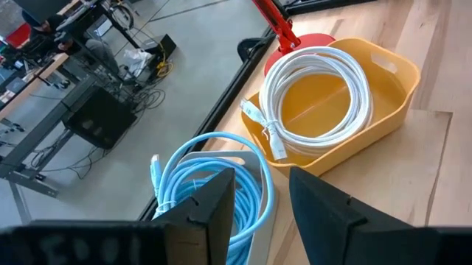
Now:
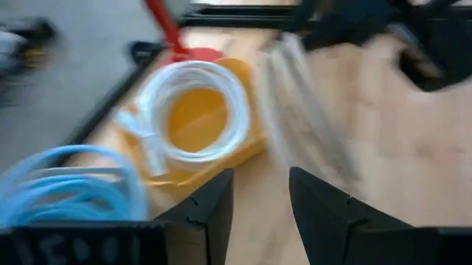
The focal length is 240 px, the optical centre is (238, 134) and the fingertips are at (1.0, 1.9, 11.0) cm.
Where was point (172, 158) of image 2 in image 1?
[292, 143]
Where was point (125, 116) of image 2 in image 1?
[247, 106]
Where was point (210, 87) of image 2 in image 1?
[326, 72]
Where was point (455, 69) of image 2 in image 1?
out of view
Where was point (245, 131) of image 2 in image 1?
[367, 112]
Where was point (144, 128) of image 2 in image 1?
[264, 116]
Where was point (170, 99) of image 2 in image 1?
[287, 88]
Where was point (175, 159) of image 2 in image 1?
[295, 144]
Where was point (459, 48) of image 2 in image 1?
out of view
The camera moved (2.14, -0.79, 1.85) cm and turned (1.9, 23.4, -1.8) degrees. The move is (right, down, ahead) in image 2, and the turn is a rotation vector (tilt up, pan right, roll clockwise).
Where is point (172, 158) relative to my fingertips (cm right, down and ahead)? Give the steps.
In image 1: (292, 143)
Lens distortion: small
Corrected for the turn = (292, 143) rotated by (-1.9, -23.4, 1.8) degrees = (192, 151)
Disparity in x = 192 - 172 = 20 px
Pixels from centre = 192 - 238 = -46 px
Depth = (focal length * move right - pixels from centre * move ahead) / disparity = (240 * 2.14 - (-46) * 1.85) / 20 = (513.6 - (-85.1)) / 20 = 598.7 / 20 = 29.9 cm
Right of the camera = (x - centre x) * depth / focal length = (172 - 238) * 29.9 / 240 = -8.2 cm
Down from the camera = (y - centre y) * depth / focal length = (158 - 134) * 29.9 / 240 = 3.0 cm
Offset = (right, down, depth) - fingertips = (-8.2, 3.0, 29.9) - (1.0, 1.9, 11.0) = (-9.2, 1.1, 18.9) cm
Is that point where the fingertips would close? no
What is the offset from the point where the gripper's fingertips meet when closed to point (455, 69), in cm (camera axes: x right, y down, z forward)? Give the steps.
In image 1: out of view, so can't triangulate
Depth by eye ≈ 15.1 cm
Right of the camera ≈ 13.9 cm
Down from the camera ≈ -4.2 cm
Offset = (right, down, depth) - fingertips = (13.9, -4.2, 15.1) - (1.0, 1.9, 11.0) = (12.9, -6.1, 4.1) cm
Is that point where the fingertips would close? no
